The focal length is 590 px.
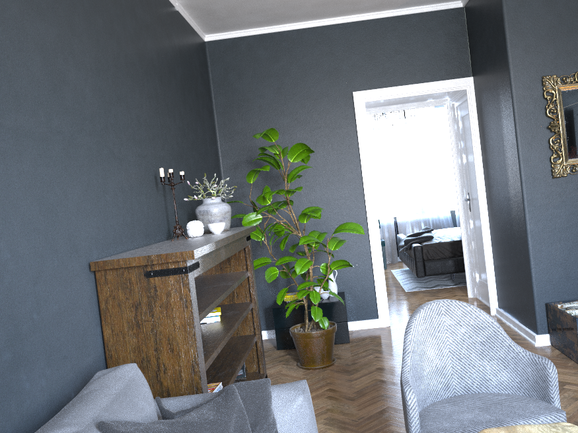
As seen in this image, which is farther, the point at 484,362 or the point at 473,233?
the point at 473,233

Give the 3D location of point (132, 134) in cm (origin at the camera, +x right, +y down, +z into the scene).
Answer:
(-88, -46, 330)

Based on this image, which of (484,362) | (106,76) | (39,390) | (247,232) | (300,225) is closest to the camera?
(39,390)

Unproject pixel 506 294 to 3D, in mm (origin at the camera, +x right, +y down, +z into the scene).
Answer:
(1943, 698, 5178)

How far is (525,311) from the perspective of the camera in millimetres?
4689

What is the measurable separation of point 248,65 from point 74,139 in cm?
336

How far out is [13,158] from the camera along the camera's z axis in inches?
80.6

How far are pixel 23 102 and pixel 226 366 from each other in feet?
6.68

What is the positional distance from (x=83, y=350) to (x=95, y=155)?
902mm

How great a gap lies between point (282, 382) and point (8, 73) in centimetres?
298

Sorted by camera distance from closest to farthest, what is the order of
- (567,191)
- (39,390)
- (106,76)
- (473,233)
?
1. (39,390)
2. (106,76)
3. (567,191)
4. (473,233)

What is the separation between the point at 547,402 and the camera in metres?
2.34

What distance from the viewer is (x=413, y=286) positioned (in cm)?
761

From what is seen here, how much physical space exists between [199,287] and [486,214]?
120 inches

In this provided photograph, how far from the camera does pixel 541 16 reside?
434 centimetres

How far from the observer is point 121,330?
256cm

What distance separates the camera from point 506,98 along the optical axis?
4517 mm

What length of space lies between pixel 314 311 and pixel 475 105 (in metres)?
2.58

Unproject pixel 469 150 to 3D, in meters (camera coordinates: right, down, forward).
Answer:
(1.89, -0.69, 6.09)

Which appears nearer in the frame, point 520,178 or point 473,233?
point 520,178

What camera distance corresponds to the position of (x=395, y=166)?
33.1 ft

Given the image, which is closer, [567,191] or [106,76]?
[106,76]

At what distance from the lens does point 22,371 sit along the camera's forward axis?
6.42 ft
